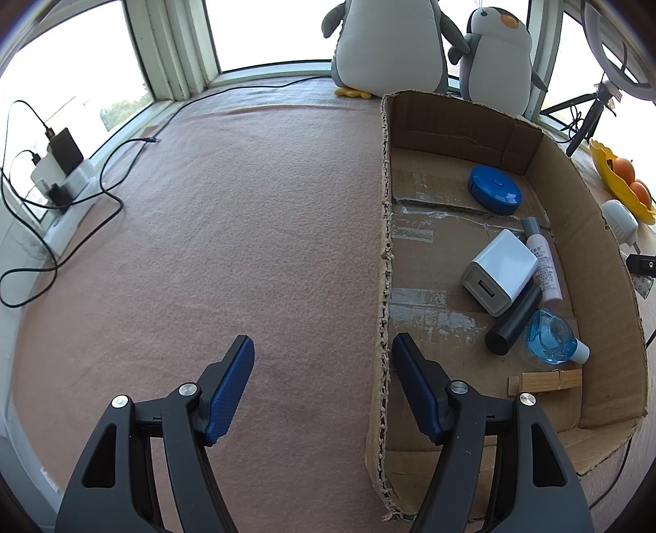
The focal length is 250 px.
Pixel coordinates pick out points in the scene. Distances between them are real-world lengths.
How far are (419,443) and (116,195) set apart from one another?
0.375 metres

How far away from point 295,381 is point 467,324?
0.325 feet

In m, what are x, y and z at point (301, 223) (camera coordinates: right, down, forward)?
(-0.015, -0.035, 0.171)

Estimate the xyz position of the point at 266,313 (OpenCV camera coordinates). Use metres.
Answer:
(-0.033, 0.023, 0.139)

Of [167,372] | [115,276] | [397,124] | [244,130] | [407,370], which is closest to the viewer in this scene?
[407,370]

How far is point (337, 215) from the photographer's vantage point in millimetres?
173

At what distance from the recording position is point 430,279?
140 millimetres

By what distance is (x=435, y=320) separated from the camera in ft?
0.414

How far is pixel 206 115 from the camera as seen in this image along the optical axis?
30.4 centimetres

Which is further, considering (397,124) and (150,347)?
(397,124)

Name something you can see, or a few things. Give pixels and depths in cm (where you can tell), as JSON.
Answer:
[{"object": "pink felt mat", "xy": [229, 254], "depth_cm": 16.2}, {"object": "white power strip", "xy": [61, 180]}]

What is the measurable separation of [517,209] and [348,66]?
291mm

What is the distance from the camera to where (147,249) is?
6.74 inches

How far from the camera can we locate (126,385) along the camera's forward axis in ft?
0.377

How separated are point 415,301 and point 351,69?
0.334m

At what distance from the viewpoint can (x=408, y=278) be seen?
0.464 feet

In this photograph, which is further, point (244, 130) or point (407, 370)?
point (244, 130)

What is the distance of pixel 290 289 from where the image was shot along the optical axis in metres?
0.146
